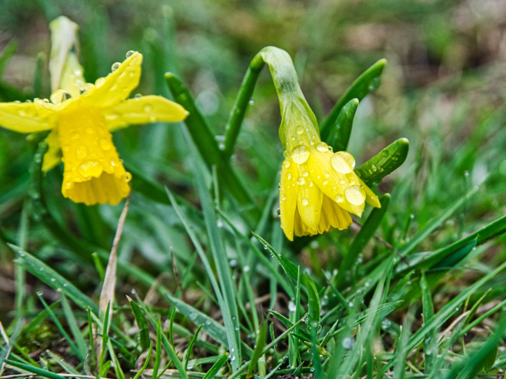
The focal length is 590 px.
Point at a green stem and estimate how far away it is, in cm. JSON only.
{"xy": [241, 103], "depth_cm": 15.5}
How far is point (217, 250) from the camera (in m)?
0.15
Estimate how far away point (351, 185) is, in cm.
13.2
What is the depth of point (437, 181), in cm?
18.3
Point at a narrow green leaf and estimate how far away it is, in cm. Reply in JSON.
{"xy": [207, 141], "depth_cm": 16.4}
